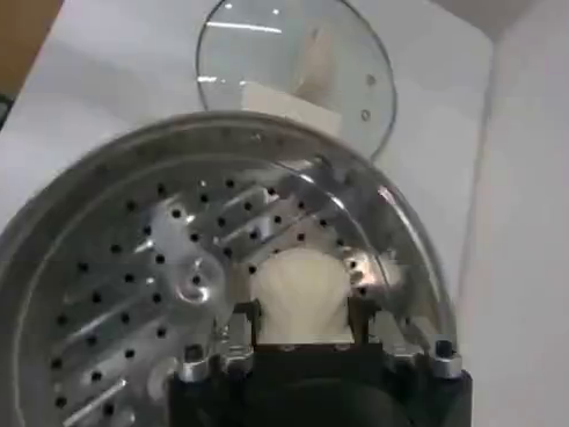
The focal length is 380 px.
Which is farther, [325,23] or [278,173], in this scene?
[325,23]

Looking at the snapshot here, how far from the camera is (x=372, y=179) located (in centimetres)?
26.4

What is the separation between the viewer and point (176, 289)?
0.915ft

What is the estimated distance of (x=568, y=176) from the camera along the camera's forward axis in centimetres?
43.5

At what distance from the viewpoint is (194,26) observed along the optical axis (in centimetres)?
48.8

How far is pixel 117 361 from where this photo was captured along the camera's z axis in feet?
0.844

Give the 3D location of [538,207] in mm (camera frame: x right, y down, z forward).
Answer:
(314, -8, 460)

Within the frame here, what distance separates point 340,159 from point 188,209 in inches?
4.79

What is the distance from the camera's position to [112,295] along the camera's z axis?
0.870ft

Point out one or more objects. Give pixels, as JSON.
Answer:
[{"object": "bun", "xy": [303, 290]}]

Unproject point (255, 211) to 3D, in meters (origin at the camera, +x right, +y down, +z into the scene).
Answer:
(-0.023, -0.001, 0.309)

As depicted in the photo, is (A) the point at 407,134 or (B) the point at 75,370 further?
(A) the point at 407,134

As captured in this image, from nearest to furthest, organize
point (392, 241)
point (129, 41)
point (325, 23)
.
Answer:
point (392, 241) < point (129, 41) < point (325, 23)

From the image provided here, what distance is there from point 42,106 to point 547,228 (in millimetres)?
595

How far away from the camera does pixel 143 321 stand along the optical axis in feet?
0.877

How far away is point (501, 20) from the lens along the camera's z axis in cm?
64.4

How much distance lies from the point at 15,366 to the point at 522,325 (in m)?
0.488
